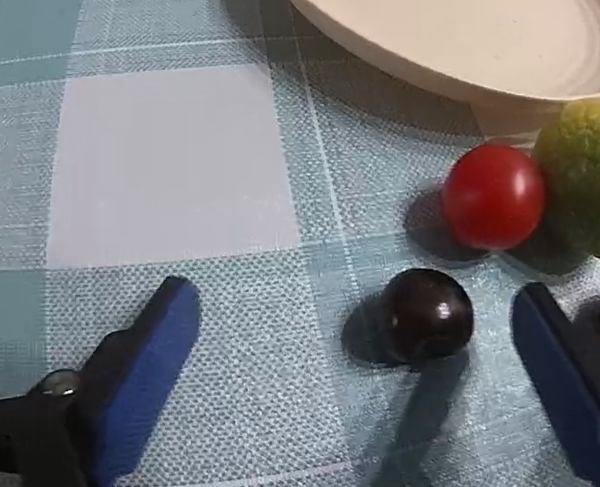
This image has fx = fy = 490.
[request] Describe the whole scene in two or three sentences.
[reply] A gripper with blue-padded fingers is open over a blue and white checked tablecloth, with a dark, round, shiny item between its fingers. A shiny red round fruit and a yellow-green citrus-like fruit sit close together on the right. Part of a pale, cream-coloured dish shows at the top.
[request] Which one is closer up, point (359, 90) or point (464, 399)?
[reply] Point (464, 399)
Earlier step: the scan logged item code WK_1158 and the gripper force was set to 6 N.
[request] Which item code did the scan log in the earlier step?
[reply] WK_1158
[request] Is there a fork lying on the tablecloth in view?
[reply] No, there is no fork in view.
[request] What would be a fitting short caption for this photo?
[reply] Gripper reaching over a checked tablecloth
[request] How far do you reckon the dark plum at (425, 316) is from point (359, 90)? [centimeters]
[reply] 10.1 cm
